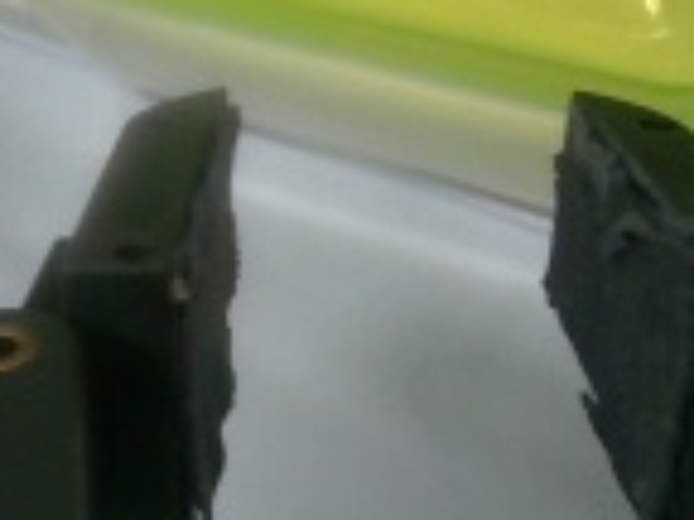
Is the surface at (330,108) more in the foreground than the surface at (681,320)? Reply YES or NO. NO.
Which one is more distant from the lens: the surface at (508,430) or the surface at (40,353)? The surface at (508,430).
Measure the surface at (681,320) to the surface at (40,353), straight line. 0.044 meters.
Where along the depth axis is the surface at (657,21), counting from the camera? 0.188 meters.
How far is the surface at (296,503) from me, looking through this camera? 0.175 meters.
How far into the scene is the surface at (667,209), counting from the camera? 0.078 meters.
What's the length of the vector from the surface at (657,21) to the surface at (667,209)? 0.120 meters.
